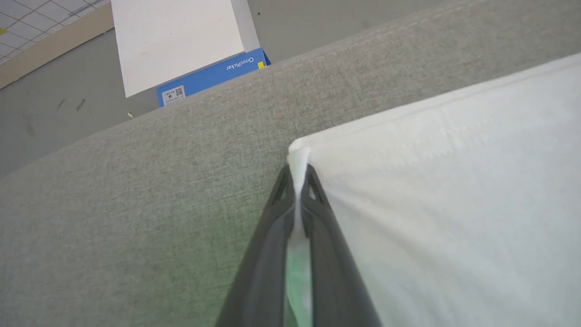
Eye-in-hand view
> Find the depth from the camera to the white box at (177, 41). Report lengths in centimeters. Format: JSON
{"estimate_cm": 35.3}
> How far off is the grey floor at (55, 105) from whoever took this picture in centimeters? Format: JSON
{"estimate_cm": 59.6}
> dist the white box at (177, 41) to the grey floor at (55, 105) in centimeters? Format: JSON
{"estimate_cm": 53.7}
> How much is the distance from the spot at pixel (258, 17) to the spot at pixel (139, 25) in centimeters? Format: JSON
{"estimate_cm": 23.6}
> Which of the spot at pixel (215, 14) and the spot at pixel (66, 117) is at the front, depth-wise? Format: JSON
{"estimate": "spot at pixel (215, 14)"}
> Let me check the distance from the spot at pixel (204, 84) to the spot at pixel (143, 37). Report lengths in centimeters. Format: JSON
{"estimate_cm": 14.0}
